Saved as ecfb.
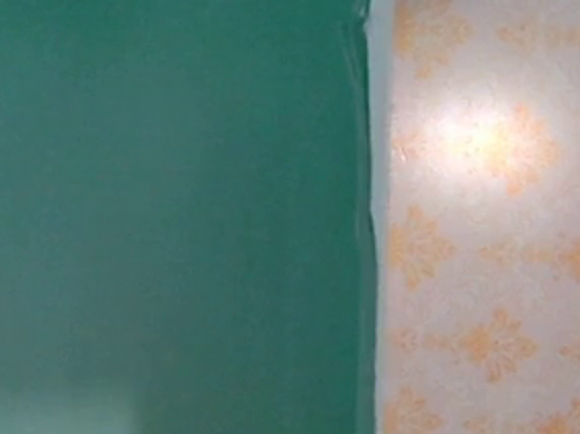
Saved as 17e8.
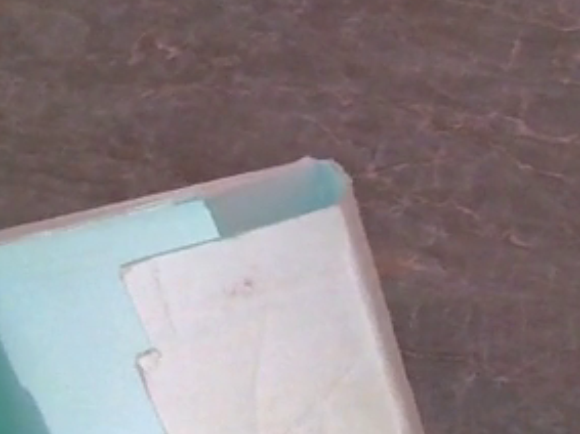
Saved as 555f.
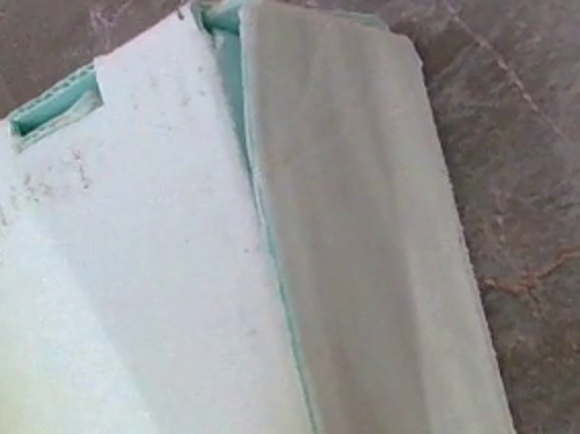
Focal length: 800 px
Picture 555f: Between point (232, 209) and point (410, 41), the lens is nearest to point (232, 209).
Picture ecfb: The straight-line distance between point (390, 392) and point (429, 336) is 5.6 cm.
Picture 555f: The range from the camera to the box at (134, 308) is 10.0 cm.
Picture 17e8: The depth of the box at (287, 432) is 13.9 cm.
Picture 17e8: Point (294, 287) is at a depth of 13.3 cm.
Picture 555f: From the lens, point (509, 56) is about 10.7 cm away.
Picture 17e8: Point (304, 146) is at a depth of 43.7 cm.
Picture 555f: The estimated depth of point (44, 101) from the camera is 10.6 cm.
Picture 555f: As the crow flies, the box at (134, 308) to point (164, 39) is 3.3 cm.
